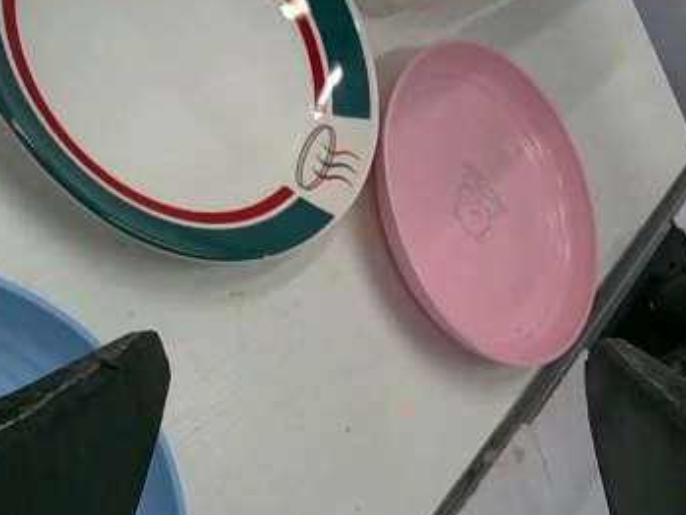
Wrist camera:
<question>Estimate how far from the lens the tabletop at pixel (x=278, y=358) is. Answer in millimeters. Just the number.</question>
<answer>353</answer>
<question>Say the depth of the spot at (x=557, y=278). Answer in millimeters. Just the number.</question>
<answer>496</answer>
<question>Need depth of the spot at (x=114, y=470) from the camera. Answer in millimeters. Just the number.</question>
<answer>129</answer>
